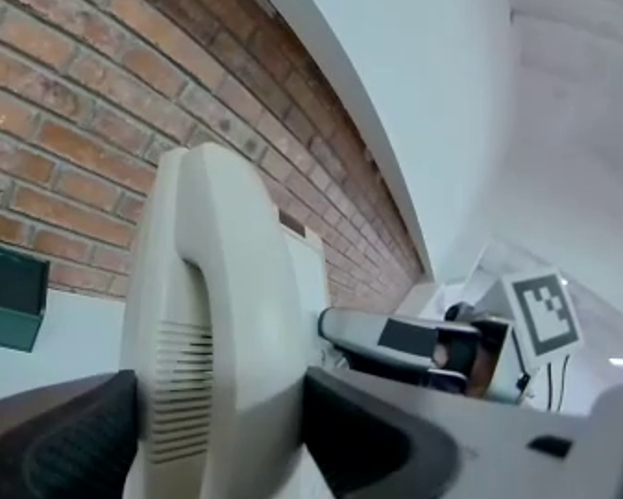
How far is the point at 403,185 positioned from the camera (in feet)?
3.254

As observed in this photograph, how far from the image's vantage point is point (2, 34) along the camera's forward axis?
0.157 metres

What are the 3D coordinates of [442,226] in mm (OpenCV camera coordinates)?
(787, -129, 1700)

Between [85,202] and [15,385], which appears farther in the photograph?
[85,202]

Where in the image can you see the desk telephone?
(211, 298)

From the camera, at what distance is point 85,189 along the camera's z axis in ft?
1.175

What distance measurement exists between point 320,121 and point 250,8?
33.8 centimetres

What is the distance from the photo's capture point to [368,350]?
189mm

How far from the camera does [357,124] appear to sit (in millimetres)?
743

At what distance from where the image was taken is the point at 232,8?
39.3 cm

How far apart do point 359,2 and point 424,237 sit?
122.2cm

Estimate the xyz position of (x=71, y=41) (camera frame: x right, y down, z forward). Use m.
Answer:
(-0.317, -0.303, 0.236)

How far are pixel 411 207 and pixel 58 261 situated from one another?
119.1cm

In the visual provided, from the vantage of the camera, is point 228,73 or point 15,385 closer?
point 15,385

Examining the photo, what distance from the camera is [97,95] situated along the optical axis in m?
0.305

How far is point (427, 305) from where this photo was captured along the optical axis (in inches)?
104.77

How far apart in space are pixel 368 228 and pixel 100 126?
3.594 feet

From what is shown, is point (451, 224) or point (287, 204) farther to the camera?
point (451, 224)
